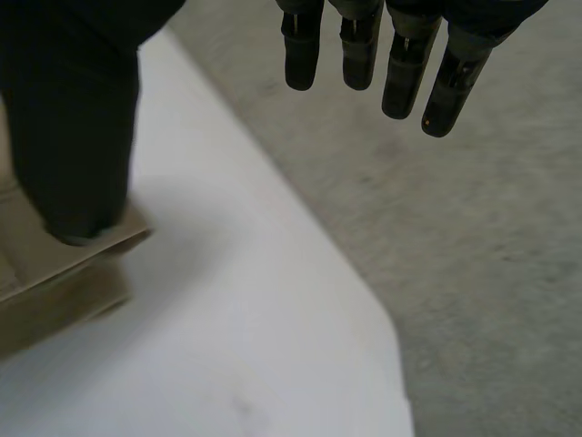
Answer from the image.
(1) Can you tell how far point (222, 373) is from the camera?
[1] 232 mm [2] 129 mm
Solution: [1]
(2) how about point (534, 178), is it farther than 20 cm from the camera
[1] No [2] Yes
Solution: [2]
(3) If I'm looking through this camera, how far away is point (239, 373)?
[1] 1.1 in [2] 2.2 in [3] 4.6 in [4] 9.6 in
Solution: [4]
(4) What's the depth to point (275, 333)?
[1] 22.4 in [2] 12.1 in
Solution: [2]
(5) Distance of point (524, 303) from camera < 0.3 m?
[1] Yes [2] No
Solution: [2]
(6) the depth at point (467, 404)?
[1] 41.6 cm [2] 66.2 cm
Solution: [2]
